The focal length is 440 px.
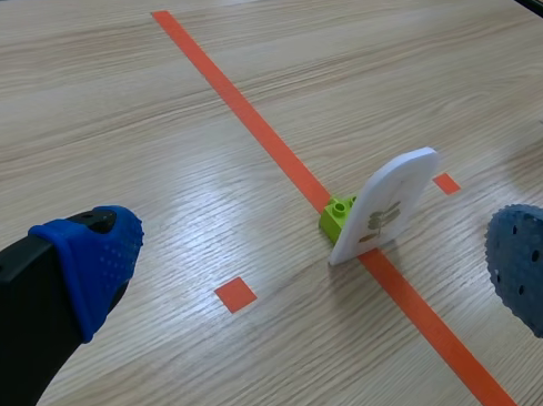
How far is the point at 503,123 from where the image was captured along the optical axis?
1.472ft

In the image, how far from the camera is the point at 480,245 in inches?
13.33

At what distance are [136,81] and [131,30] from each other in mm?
83

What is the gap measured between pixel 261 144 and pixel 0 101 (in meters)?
0.21

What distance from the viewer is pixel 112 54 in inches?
16.18

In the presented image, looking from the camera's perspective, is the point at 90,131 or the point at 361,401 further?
the point at 90,131

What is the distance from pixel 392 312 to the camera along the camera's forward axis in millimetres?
289

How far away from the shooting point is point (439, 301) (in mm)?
300

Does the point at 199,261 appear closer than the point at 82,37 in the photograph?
Yes

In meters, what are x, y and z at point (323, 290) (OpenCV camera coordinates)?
(0.035, 0.058, 0.291)

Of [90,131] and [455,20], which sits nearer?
[90,131]

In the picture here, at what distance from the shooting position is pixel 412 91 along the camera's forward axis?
0.46 metres

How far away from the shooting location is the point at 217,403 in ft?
0.78

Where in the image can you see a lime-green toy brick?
(340, 216)

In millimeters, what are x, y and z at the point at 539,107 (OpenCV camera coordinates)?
(300, -108, 480)

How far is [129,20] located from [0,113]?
0.567 feet

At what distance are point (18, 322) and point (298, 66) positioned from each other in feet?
1.37

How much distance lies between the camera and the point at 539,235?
90 mm
